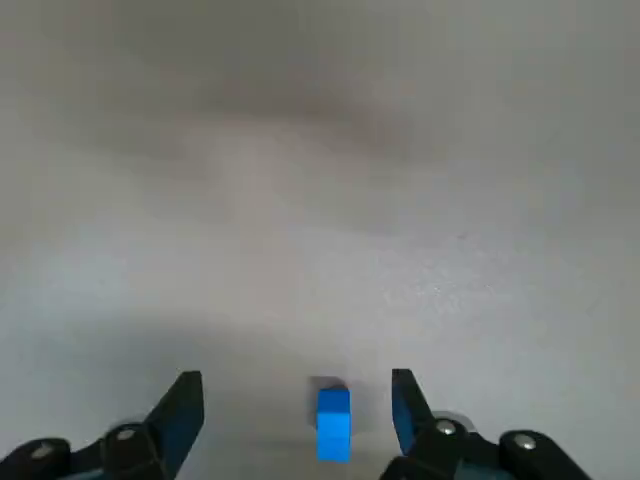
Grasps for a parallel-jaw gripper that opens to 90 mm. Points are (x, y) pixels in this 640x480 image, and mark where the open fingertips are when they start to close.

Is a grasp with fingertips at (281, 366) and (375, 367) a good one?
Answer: No

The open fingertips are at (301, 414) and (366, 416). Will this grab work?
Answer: Yes

